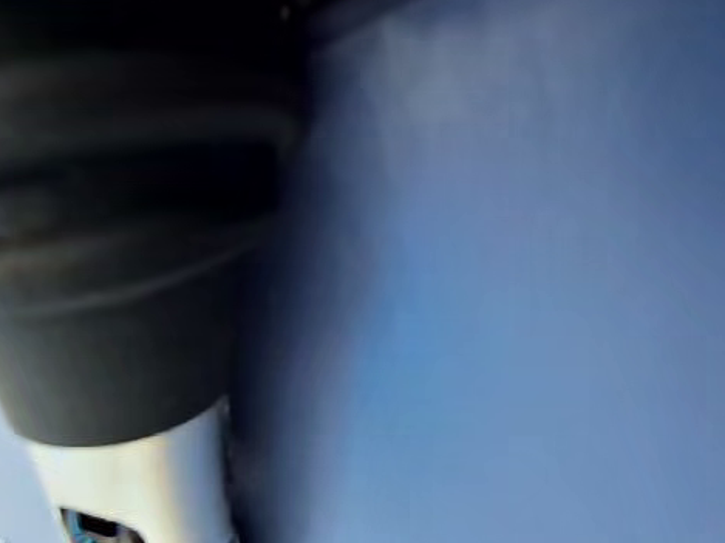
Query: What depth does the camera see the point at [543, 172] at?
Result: 2.8 inches
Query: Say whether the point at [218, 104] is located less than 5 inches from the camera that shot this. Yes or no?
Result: Yes
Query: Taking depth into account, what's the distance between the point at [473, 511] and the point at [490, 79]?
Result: 2.7 inches
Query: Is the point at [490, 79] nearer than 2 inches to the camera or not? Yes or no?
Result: No
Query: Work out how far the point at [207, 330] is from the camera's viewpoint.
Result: 3.0 inches
